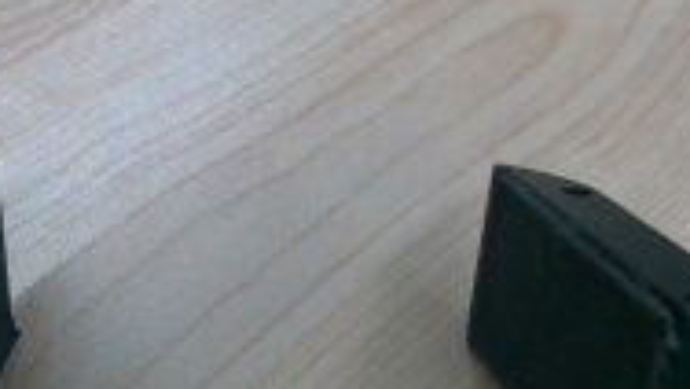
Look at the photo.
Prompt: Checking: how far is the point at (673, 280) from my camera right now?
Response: The point at (673, 280) sits 74mm from the camera.

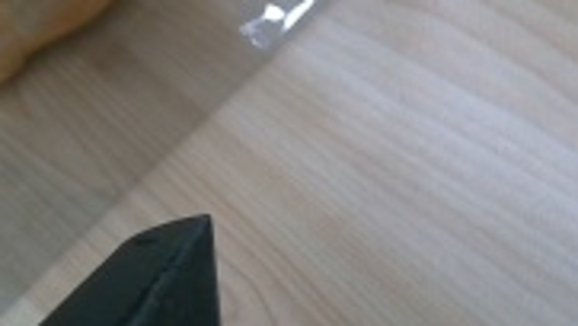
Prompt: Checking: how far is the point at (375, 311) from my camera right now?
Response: The point at (375, 311) sits 192mm from the camera.

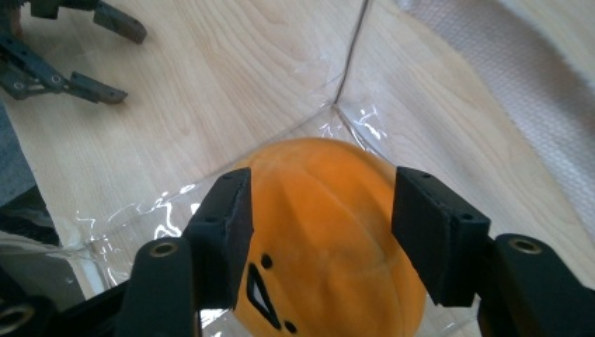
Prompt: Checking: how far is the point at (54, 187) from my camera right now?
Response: The point at (54, 187) sits 251mm from the camera.

